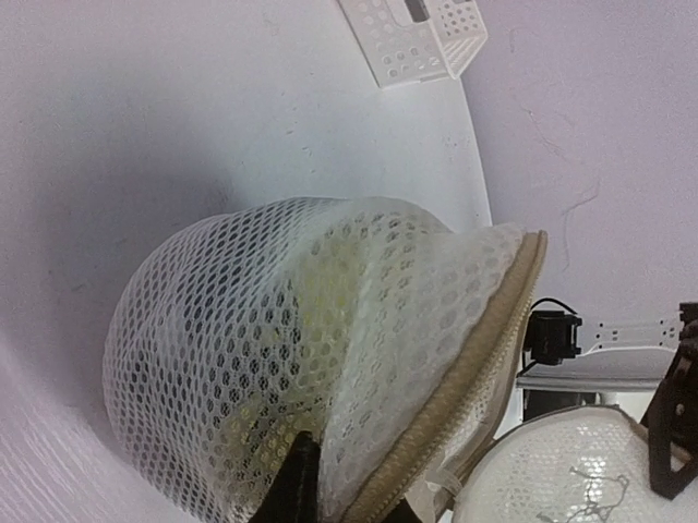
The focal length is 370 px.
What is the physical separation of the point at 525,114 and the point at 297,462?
70.9cm

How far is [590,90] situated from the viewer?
519 mm

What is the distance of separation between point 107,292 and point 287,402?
111 mm

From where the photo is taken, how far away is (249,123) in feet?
0.739

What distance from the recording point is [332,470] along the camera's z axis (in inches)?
2.62

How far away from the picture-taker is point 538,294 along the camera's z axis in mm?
720

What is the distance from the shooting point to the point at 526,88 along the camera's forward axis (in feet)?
1.914

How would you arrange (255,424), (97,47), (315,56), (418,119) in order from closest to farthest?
(255,424)
(97,47)
(315,56)
(418,119)

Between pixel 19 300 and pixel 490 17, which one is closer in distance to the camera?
pixel 19 300

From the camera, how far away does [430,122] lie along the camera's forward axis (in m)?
0.461

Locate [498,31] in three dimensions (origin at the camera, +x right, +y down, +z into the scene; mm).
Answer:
(296, -419, 564)

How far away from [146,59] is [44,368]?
164 millimetres

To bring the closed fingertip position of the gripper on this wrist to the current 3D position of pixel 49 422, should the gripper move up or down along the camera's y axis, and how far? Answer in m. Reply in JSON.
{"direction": "down", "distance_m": 0.022}

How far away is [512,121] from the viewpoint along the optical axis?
0.623 m

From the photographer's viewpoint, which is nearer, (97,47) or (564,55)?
(97,47)

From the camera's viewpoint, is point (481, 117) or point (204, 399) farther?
point (481, 117)

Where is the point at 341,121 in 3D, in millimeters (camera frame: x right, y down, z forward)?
(2, -115, 305)

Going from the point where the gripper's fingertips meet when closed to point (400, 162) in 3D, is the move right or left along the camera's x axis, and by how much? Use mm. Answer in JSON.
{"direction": "right", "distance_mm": 66}

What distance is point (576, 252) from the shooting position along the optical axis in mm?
645

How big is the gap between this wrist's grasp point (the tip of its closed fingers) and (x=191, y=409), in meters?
0.049

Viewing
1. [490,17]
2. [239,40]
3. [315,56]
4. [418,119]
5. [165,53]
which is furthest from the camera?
[490,17]

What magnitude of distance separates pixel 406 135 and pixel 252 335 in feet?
1.157

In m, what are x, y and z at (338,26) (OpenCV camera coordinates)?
(-0.001, -0.219, 0.310)

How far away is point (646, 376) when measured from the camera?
2.126 ft

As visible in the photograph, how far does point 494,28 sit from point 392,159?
447 millimetres

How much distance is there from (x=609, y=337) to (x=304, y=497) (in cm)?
58.4

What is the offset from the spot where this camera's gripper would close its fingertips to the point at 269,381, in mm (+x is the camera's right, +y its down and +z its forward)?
(-19, -17, 6)
